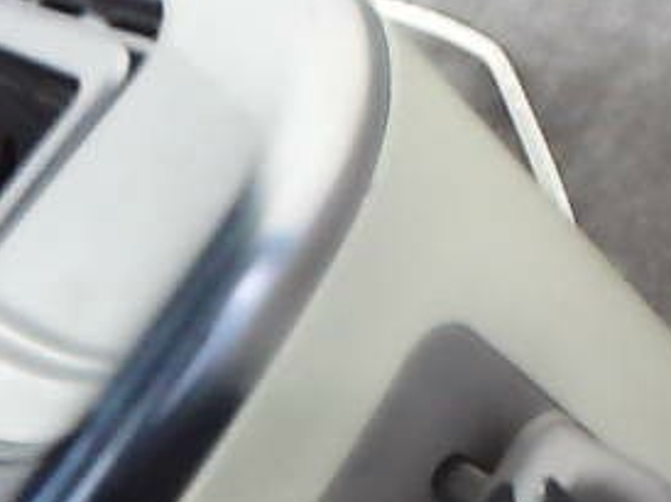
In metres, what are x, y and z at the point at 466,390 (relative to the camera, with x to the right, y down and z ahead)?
(0.017, 0.018, 0.143)

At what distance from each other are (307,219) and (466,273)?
0.086ft

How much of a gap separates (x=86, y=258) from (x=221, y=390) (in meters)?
0.028

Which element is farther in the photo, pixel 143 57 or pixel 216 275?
pixel 143 57

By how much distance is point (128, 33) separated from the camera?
0.568 feet

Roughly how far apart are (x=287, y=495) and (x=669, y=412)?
7.9 cm

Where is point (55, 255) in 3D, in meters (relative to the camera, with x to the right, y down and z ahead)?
(-0.034, 0.001, 0.146)

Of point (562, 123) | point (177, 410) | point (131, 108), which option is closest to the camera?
point (177, 410)

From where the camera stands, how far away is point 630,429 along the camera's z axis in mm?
170

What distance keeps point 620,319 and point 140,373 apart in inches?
3.23

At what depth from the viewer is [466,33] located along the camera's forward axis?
1.484 feet

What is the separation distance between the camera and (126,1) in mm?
174

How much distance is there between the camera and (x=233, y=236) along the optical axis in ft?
0.423

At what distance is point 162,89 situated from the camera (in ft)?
0.497

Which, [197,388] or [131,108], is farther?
[131,108]

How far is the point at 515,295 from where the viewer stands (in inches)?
5.95

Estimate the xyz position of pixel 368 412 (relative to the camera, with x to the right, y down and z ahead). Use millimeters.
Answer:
(4, 20, 135)

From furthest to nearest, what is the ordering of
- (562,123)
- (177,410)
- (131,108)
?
(562,123) → (131,108) → (177,410)

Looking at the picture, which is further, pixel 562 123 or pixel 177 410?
pixel 562 123

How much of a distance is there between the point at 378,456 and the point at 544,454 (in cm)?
2.3

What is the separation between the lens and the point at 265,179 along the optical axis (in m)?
0.131

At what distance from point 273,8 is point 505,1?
12.12 inches

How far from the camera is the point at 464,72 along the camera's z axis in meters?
0.442
